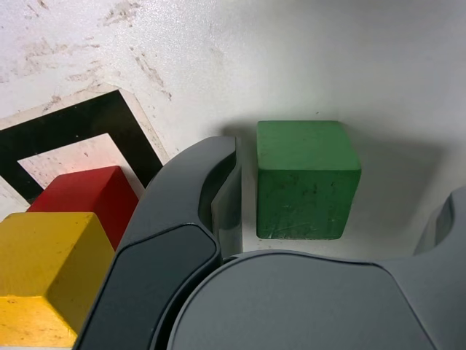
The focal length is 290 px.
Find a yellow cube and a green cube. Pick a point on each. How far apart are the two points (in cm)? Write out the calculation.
Yellow cube: pixel (57, 254), depth ≈ 11.2 cm
Green cube: pixel (308, 162), depth ≈ 10.4 cm
Difference in the image plane ≈ 10.4 cm
Depth difference = 11.2 - 10.4 = 0.8 cm
Straight-line distance = sqrt(difference in the image plane^2 + depth difference^2) = sqrt(10.4^2 + 0.8^2) = 10.4 cm
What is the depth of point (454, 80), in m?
0.120
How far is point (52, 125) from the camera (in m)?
0.146
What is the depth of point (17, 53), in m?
0.124
